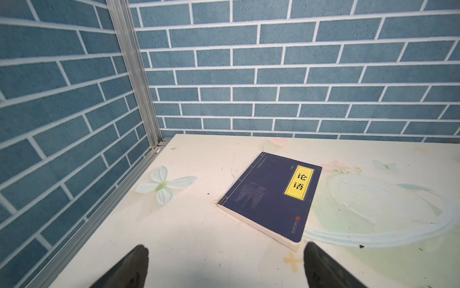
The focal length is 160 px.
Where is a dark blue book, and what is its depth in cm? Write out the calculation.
Location: (269, 198)
Endpoints: (243, 172), (309, 209)
Apparent size = sqrt((309 - 243)**2 + (209 - 172)**2) = 76 px
Actual size ~ 12.7 cm
Depth = focal length * actual size / apparent size = 160 * 12.7 / 76 = 26.7 cm
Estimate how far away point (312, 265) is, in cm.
8.1
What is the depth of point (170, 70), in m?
0.44
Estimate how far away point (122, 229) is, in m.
0.24
